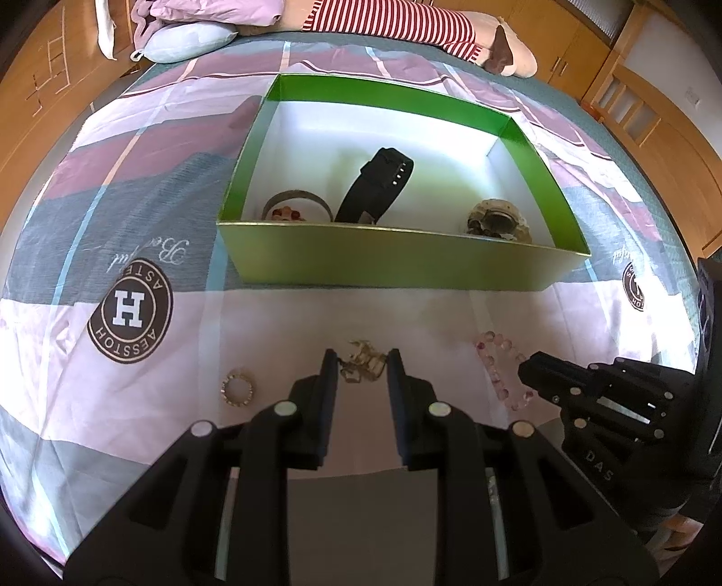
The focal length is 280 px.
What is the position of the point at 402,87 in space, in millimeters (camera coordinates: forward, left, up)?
(233, -43, 208)

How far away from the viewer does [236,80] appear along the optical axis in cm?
33.0

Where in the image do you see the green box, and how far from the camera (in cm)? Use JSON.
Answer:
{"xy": [387, 264], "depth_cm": 17.5}

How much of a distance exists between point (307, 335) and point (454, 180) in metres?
0.227

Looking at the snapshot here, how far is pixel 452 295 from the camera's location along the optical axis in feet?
0.706

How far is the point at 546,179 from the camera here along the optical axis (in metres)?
0.218

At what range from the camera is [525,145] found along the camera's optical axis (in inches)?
9.49

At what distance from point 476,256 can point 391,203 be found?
0.306ft

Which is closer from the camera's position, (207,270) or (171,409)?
(171,409)

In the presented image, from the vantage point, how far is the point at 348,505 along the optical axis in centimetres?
13.6

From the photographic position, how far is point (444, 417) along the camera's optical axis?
7.3 cm

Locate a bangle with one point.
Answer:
(296, 205)

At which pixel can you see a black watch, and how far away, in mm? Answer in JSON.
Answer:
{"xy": [377, 185], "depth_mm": 182}

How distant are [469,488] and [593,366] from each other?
148 mm

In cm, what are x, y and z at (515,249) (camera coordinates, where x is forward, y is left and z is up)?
(16.2, -10.2, 2.5)

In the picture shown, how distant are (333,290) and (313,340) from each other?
0.040 meters

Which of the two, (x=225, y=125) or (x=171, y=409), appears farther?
(x=225, y=125)

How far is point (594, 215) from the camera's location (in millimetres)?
300

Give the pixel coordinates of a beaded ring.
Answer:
[237, 386]

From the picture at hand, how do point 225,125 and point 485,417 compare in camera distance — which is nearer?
point 485,417

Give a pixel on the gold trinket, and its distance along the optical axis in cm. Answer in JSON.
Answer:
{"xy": [363, 360], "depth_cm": 12.9}

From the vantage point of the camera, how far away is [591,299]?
248 millimetres
